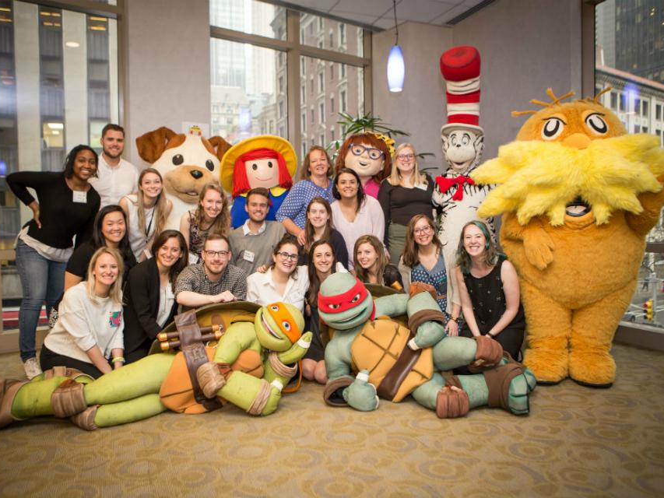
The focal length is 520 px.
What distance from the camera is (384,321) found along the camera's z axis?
264 cm

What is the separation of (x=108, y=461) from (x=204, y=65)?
332 cm

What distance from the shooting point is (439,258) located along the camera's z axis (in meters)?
3.23

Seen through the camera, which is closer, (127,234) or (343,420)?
(343,420)

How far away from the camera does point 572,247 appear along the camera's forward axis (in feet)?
9.34

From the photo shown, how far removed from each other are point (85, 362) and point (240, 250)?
1.08m

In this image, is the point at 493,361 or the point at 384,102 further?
the point at 384,102

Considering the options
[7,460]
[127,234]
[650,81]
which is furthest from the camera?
[650,81]

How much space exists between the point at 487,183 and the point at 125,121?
9.36 feet

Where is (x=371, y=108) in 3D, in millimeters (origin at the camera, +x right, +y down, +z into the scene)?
(429, -1524, 5625)

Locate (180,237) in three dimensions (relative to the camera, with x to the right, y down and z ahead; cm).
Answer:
(-84, -6, 286)

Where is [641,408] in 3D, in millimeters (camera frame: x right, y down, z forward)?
(1482, 766, 2522)

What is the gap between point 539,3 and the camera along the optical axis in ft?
14.6

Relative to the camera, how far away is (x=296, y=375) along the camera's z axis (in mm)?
2837

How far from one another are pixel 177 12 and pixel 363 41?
2134mm

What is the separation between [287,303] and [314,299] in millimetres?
337

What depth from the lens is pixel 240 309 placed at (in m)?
2.69

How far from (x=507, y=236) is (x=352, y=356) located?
3.98 feet

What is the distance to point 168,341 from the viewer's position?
8.10 feet

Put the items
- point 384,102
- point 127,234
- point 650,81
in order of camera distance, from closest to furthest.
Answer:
point 127,234, point 650,81, point 384,102

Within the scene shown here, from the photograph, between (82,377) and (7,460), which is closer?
(7,460)

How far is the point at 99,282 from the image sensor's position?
2616mm

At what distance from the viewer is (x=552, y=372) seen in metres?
2.82
